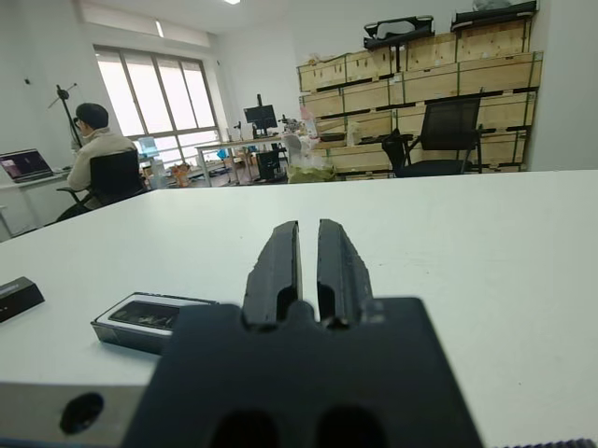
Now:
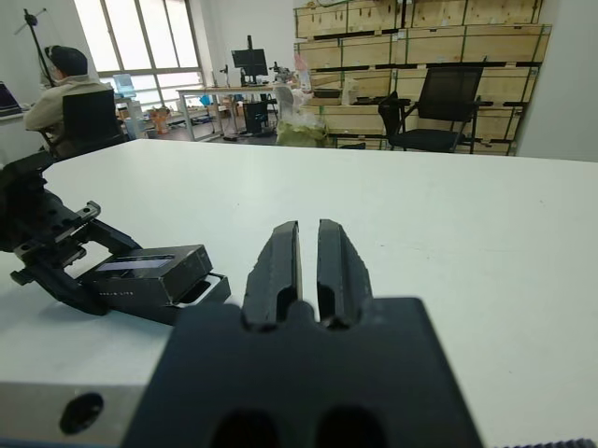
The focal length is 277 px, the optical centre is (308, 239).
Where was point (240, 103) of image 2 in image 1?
[254, 153]
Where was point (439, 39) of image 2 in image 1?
[434, 78]
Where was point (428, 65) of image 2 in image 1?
[426, 102]
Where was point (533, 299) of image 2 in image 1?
[545, 302]
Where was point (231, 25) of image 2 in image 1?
[242, 87]
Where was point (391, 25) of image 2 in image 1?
[387, 71]
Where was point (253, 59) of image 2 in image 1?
[263, 114]
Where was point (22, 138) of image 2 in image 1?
[53, 199]
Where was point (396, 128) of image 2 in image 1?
[402, 161]
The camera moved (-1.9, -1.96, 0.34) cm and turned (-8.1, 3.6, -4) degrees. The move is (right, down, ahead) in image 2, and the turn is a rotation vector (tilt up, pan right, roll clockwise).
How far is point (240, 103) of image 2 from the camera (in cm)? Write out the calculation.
Match in image 1: (254, 153)
Lens distortion: small
With the camera's turn undone = (254, 153) rotated by (8.1, -3.6, 4) degrees = (240, 102)
Parallax in y = 102 - 103 = -1 px, too small to triangulate
Estimated depth ≈ 390.6 cm
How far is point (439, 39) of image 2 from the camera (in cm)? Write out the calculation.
Match in image 1: (434, 78)
Lens distortion: small
With the camera's turn undone = (434, 78) rotated by (8.1, -3.6, 4) degrees = (437, 36)
Parallax in y = 36 - 39 = -3 px, too small to triangulate
Estimated depth ≈ 208.6 cm
